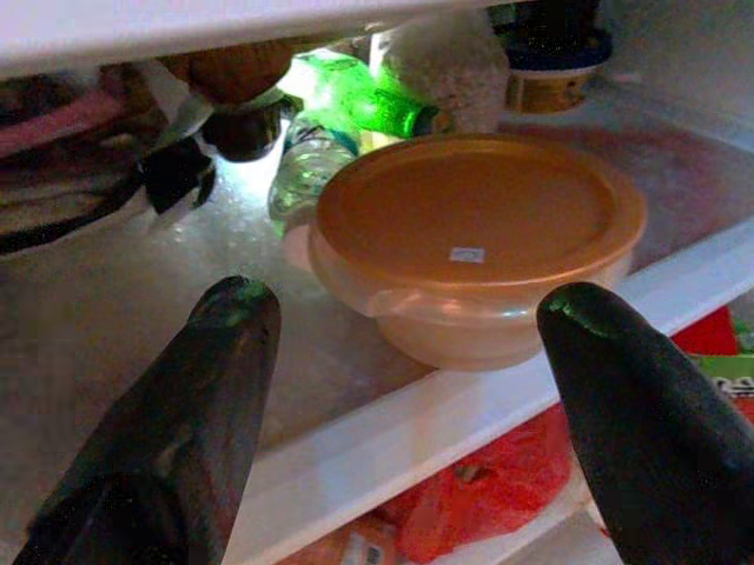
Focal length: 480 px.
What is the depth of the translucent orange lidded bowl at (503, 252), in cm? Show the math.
Actual span ≈ 11.9 cm
Edge pixels: (309, 252), (632, 252)
Span in the image = 632 - 309 = 323 px
Depth = focal length · actual span / span in the image = 480 · 11.9 / 323 = 17.7 cm
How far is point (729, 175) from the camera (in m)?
0.303
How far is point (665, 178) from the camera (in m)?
0.302
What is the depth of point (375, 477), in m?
0.157
